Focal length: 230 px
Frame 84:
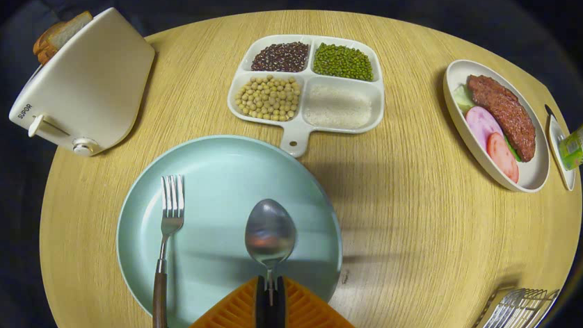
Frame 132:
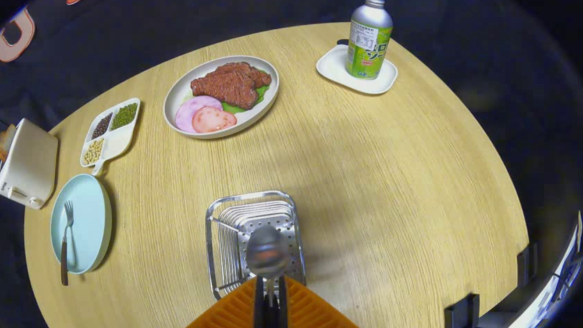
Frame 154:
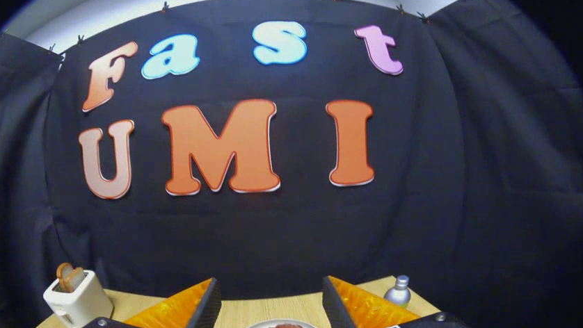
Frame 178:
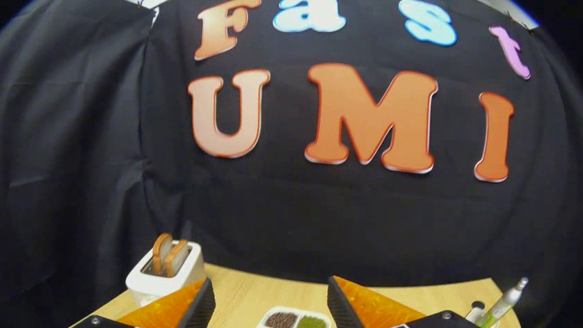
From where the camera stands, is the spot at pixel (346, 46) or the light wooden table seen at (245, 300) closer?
the light wooden table seen at (245, 300)

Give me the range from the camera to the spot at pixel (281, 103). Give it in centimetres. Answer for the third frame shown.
about 68.9cm

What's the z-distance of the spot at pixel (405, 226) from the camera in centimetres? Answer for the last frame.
about 60.2cm

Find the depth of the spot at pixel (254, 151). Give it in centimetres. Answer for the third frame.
about 68.1cm

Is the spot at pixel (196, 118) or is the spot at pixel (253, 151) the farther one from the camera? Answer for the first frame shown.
the spot at pixel (196, 118)

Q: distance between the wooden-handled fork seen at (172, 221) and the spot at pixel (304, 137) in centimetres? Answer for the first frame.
about 15.2cm

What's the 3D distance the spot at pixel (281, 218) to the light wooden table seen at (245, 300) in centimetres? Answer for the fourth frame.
about 32.0cm

